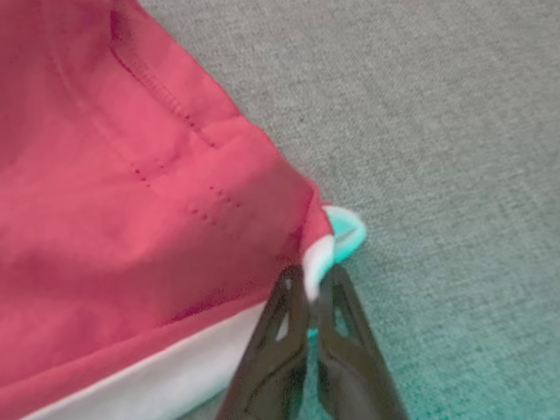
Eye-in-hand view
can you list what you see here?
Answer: a red and white cloth, a dark gripper and a grey fabric-like surface.
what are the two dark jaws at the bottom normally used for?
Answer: gripping and holding things
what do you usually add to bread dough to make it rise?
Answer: yeast
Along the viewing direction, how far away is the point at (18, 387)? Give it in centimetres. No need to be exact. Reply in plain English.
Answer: It's roughly 9 cm from the lens.
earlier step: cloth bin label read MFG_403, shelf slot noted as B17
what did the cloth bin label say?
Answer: the cloth bin label said MFG_403.
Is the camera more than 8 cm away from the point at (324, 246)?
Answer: Yes.
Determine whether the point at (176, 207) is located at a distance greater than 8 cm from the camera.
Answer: Yes.
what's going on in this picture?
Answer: a dark two-fingered gripper is holding the corner of a red piece of fabric with a white edge, over a grey textured surface.
